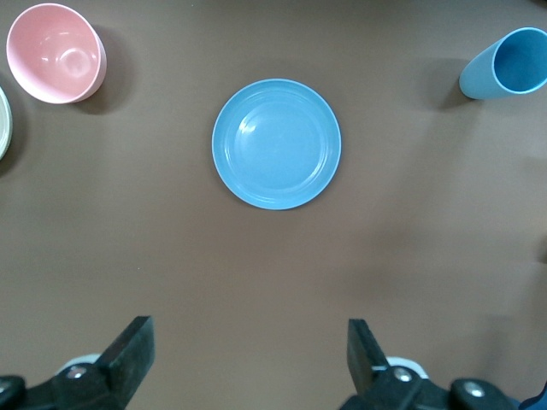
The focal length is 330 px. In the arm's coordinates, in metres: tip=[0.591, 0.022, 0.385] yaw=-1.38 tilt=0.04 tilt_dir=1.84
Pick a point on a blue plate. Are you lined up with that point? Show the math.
Blue plate: at (276, 132)
Where the gripper would land: (275, 214)
Error right in the image ≈ 0.003 m
Error up in the image ≈ 0.133 m
Image right, in the arm's axes = (cos(yaw), sin(yaw)) = (cos(-1.38), sin(-1.38)) = (0.190, -0.982)
Image up, in the arm's axes = (-sin(yaw), cos(yaw)) = (0.982, 0.190)
Move = error right · image right + error up · image up = 0.003 · (0.190, -0.982) + 0.133 · (0.982, 0.190) = (0.131, 0.022) m
Target = tip + move = (0.591, 0.022) + (0.131, 0.022) = (0.722, 0.044) m
Length of the move = √(0.131² + 0.022²) = 0.133 m
Lined up (within 0.02 m)? 0.133 ≥ 0.02, so no
